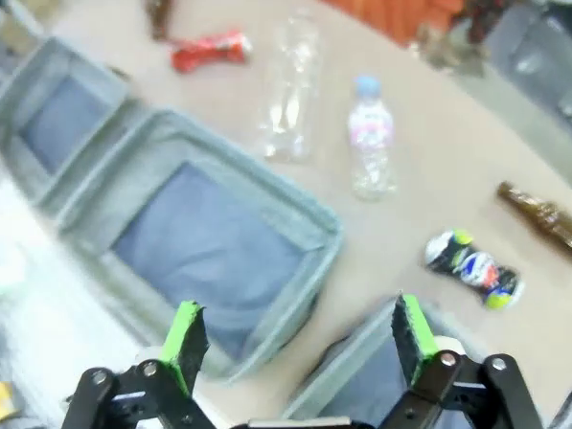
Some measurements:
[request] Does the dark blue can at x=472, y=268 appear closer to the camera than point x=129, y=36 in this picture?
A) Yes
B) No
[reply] A
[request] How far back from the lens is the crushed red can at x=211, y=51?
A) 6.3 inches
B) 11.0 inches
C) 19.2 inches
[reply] C
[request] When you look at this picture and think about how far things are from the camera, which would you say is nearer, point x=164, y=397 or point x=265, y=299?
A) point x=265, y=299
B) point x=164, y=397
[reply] B
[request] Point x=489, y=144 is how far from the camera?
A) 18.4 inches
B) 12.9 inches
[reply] A
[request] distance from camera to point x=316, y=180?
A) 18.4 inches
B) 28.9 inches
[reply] A
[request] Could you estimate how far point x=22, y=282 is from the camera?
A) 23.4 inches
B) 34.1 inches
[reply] A
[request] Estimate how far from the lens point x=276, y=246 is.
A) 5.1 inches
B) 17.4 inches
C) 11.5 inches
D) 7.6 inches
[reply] B
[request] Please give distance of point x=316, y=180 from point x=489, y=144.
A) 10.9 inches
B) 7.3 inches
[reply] A
